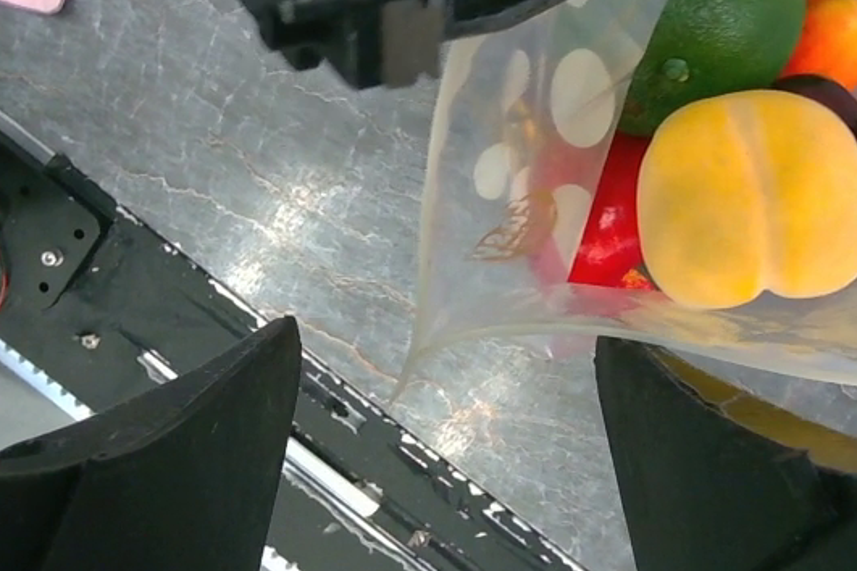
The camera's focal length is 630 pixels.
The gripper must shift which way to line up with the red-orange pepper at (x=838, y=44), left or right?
For the red-orange pepper at (x=838, y=44), it's right.
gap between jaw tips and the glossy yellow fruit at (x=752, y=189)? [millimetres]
Estimated at 85mm.
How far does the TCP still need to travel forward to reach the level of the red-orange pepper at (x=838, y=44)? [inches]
4.9in from the fingertips.
